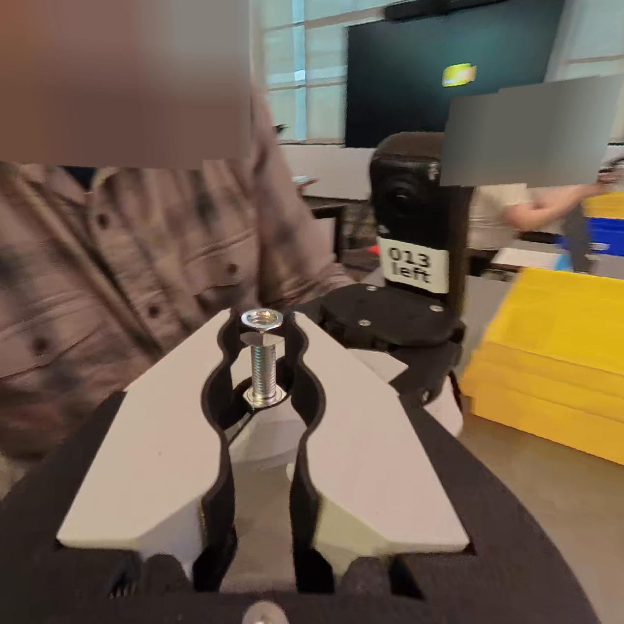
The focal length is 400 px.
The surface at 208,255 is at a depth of 41.6 cm.
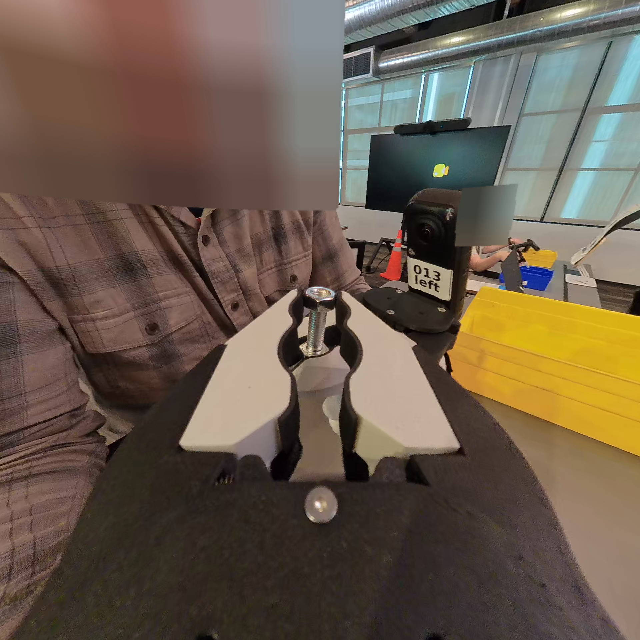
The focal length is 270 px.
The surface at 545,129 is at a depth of 370.2 cm.
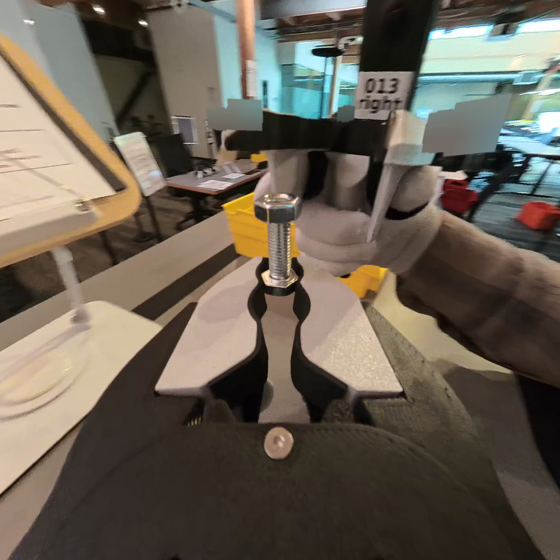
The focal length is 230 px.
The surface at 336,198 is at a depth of 17.2 cm.
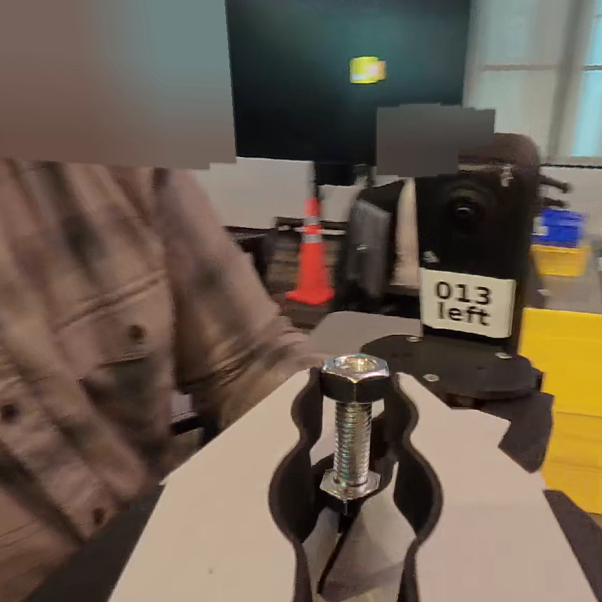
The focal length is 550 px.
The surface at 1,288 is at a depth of 34.1 cm.
